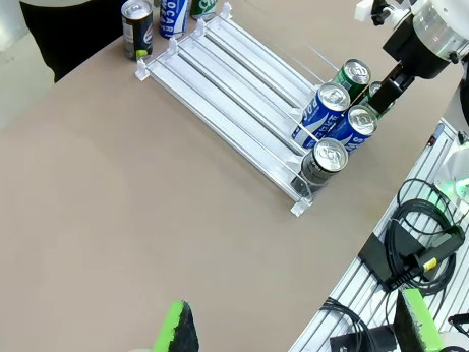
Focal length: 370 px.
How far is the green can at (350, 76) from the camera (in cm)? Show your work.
True size: about 5.1 cm
Opposite edges: (340, 69), (365, 88)
Size in the image = sqrt((365 - 340)^2 + (88 - 69)^2) = 31 px
Depth = focal length * true size / size in the image = 370 * 5.1 / 31 = 60.9 cm
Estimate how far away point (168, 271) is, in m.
0.525
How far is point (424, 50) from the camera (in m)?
0.439
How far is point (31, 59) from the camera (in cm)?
146.6
